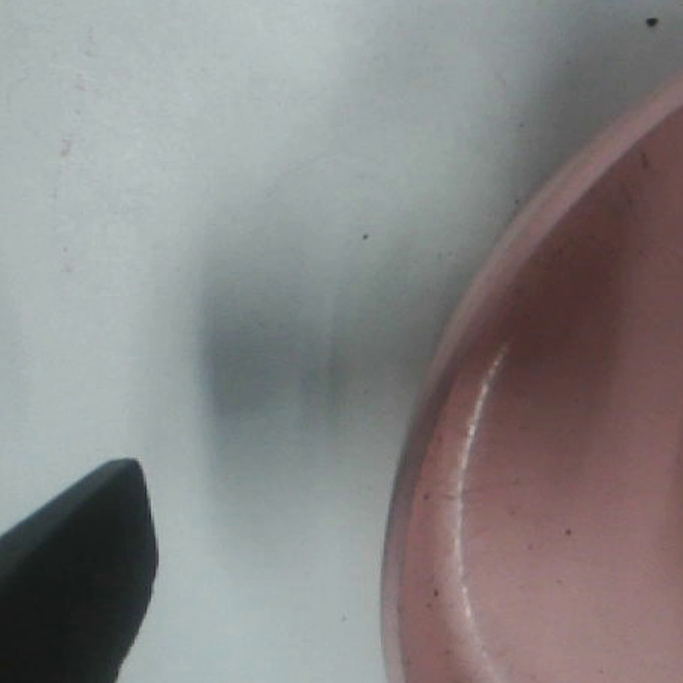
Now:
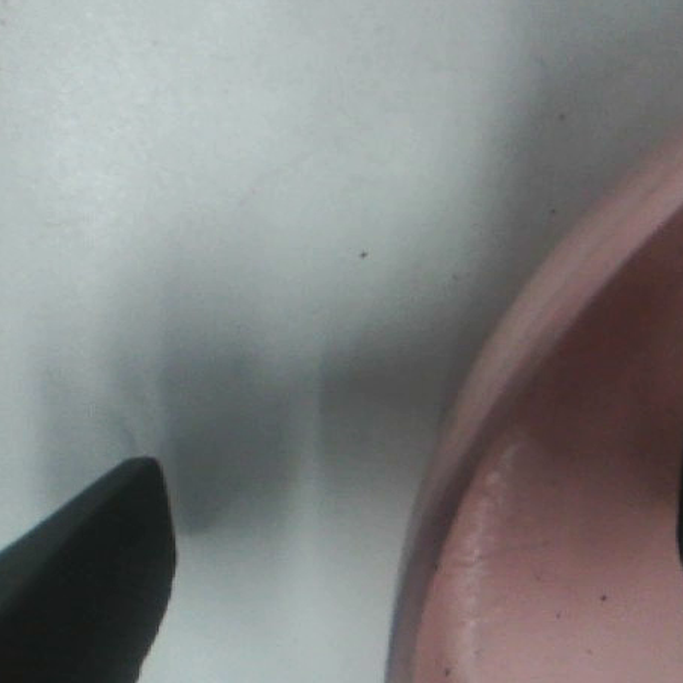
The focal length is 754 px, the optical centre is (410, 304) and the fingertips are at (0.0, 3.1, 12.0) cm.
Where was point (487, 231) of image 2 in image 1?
[464, 218]
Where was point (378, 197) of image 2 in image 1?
[377, 189]
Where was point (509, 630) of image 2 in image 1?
[490, 559]
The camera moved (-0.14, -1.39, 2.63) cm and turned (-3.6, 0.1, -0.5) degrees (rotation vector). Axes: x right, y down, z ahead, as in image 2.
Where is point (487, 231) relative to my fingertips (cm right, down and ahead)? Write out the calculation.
In image 1: (464, 218)
Lens distortion: small
With the camera's turn undone = (464, 218) rotated by (3.6, -0.1, 0.5) degrees = (464, 170)
Disparity in y = 170 - 231 = -61 px
Pixels from centre = 170 - 304 = -134 px
Depth = (focal length · move down - pixels from centre · move ahead) / disparity = (754 · (-1.39) - (-134) · 2.63) / (-61) = (-1048.06 - (-352.42)) / (-61) = -695.64 / (-61) = 11.4 cm
Right of the camera = (x - centre x) · depth / focal length = (487 - 410) · 11.4 / 754 = 1.2 cm
Down from the camera = (y - centre y) · depth / focal length = (231 - 304) · 11.4 / 754 = -1.1 cm
Offset = (right, down, depth) - fingertips = (1.2, -1.1, 11.4) - (0.0, 3.1, 12.0) = (1.2, -4.2, -0.6) cm
Between the fingers? no
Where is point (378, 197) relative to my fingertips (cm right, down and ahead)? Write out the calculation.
In image 1: (377, 189)
Lens distortion: small
With the camera's turn undone = (377, 189) rotated by (3.6, -0.1, 0.5) degrees = (377, 140)
Disparity in y = 140 - 197 = -57 px
Pixels from centre = 140 - 304 = -164 px
Depth = (focal length · move down - pixels from centre · move ahead) / disparity = (754 · (-1.39) - (-164) · 2.63) / (-57) = (-1048.06 - (-431.32)) / (-57) = -616.74 / (-57) = 10.8 cm
Right of the camera = (x - centre x) · depth / focal length = (378 - 410) · 10.8 / 754 = -0.5 cm
Down from the camera = (y - centre y) · depth / focal length = (197 - 304) · 10.8 / 754 = -1.5 cm
Offset = (right, down, depth) - fingertips = (-0.5, -1.5, 10.8) - (0.0, 3.1, 12.0) = (-0.5, -4.6, -1.2) cm
Between the fingers? no
